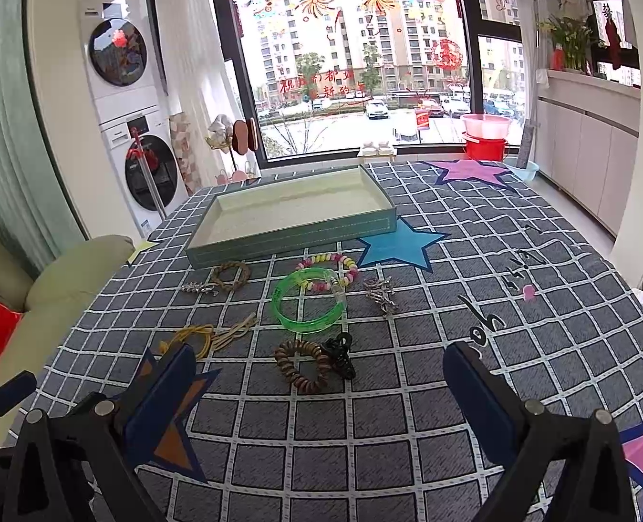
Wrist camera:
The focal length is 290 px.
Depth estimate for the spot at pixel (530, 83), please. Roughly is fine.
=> roughly 143 centimetres
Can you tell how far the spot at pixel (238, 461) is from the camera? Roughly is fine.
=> roughly 17 centimetres
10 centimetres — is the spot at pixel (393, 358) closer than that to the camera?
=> nope
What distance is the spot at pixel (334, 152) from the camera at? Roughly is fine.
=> roughly 217 centimetres
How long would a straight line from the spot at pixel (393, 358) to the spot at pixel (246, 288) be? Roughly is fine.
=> roughly 19 centimetres
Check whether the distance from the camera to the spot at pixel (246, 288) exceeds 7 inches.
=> yep
